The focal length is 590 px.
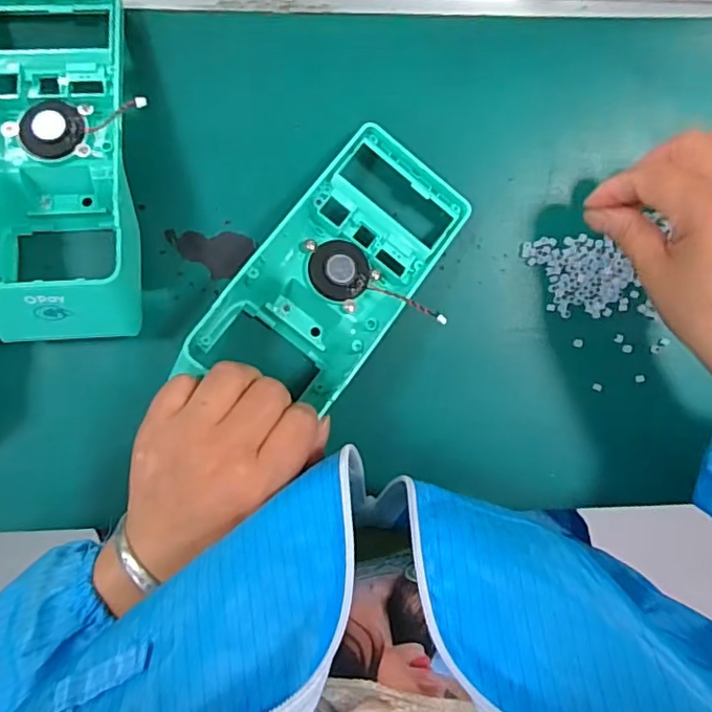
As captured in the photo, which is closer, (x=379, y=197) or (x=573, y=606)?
(x=573, y=606)

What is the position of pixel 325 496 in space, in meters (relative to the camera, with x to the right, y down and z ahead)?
(-0.014, 0.061, 0.255)

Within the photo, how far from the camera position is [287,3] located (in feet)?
1.14

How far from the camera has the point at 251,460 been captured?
0.27m

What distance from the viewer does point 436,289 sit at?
355 mm

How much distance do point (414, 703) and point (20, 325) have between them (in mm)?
263

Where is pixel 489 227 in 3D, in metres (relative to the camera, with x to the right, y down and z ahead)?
(0.081, -0.078, 0.362)

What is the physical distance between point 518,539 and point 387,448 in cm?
10.7

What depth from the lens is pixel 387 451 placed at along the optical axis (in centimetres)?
34.3

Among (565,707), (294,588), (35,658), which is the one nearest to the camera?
(565,707)

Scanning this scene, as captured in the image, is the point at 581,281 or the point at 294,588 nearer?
the point at 294,588

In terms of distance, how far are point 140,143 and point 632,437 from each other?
346 millimetres

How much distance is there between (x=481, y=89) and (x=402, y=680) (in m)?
0.33

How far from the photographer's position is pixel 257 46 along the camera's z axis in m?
0.35

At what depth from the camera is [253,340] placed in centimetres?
35.3

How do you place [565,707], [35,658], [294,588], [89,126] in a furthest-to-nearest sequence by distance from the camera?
[89,126] > [35,658] > [294,588] > [565,707]

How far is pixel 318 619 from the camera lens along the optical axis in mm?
230

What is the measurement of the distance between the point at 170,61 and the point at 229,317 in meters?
0.15

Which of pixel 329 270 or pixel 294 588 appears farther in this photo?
pixel 329 270

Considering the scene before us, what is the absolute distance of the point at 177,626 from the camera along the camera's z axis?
0.23m

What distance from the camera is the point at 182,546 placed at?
273 mm

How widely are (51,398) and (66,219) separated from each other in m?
0.10

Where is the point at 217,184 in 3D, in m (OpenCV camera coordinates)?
(-0.081, -0.100, 0.343)
